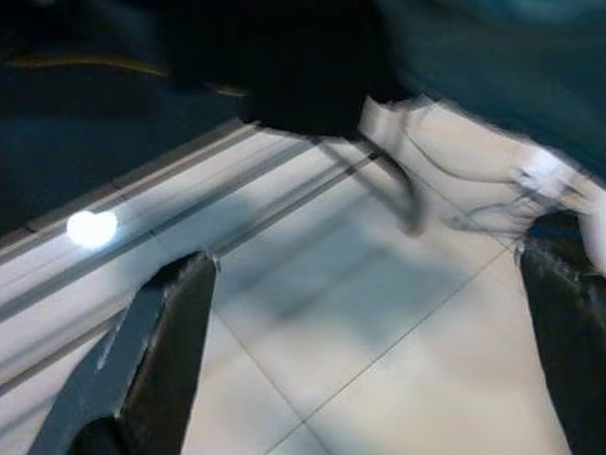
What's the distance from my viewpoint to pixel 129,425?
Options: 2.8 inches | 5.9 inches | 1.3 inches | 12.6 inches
2.8 inches
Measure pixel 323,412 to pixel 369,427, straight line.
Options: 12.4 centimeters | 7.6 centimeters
7.6 centimeters
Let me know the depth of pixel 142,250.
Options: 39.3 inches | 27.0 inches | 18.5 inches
39.3 inches
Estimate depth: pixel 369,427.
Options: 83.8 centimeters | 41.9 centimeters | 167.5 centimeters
83.8 centimeters
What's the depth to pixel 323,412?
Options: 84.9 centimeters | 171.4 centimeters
84.9 centimeters
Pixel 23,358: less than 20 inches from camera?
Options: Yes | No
No
